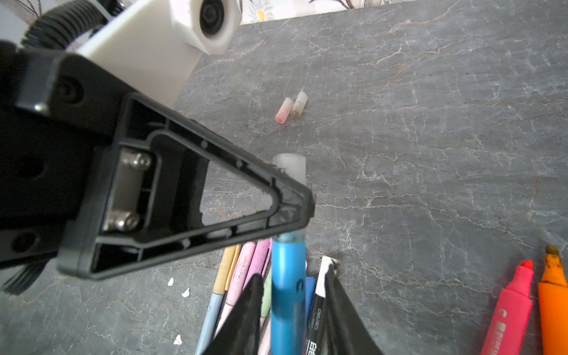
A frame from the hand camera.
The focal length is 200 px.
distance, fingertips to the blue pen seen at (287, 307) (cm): 0.9
